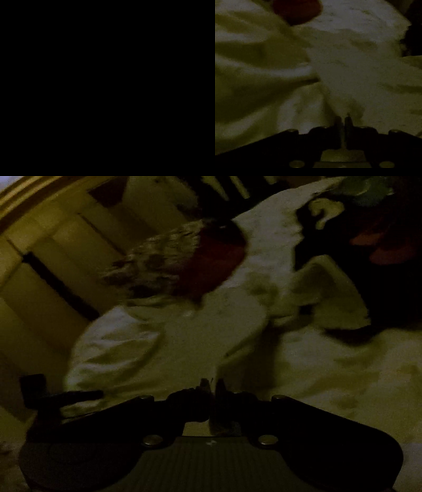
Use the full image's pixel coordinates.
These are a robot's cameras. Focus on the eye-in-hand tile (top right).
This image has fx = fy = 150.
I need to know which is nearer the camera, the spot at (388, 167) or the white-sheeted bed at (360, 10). Checking the spot at (388, 167) against the white-sheeted bed at (360, 10), the one with less depth is the spot at (388, 167).
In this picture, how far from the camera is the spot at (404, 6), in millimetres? The distance from the camera to the spot at (404, 6) is 2099 millimetres.
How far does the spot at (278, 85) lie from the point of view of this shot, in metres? In camera coordinates, the spot at (278, 85) has a depth of 0.217 metres.
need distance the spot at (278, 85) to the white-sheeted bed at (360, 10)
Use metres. The vector from the spot at (278, 85) to the white-sheeted bed at (360, 10) has a length of 0.807 metres.
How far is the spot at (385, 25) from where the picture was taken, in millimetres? Seen from the camera, the spot at (385, 25) lies at a depth of 739 millimetres.
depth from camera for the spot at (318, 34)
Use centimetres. The spot at (318, 34) appears at a camera distance of 56.7 centimetres.
